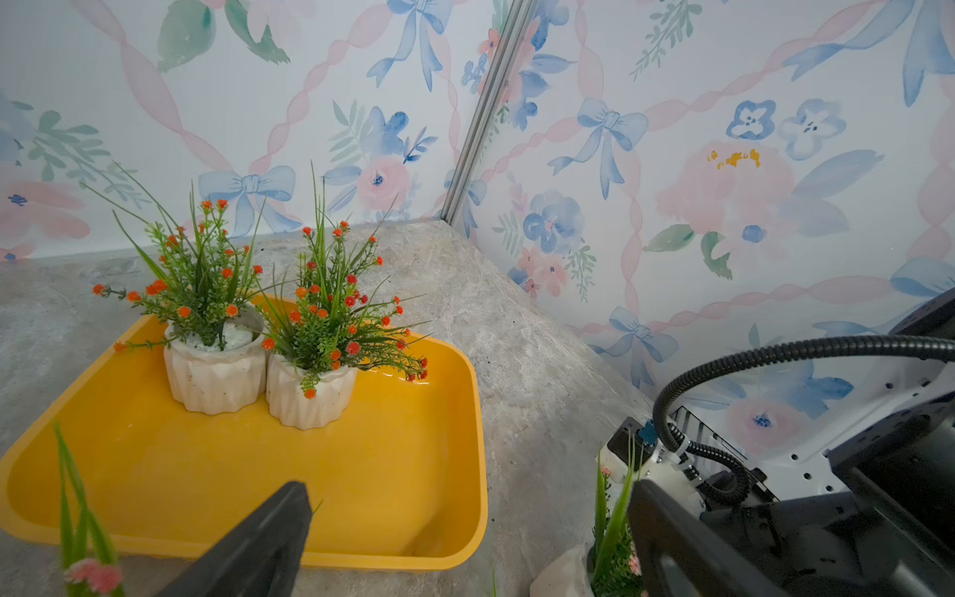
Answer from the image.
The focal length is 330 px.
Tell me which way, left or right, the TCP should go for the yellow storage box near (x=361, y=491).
left
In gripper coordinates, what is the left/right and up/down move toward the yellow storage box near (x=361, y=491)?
4.4in to the left, then 9.0in down
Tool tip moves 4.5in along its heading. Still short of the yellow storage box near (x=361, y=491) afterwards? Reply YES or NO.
YES
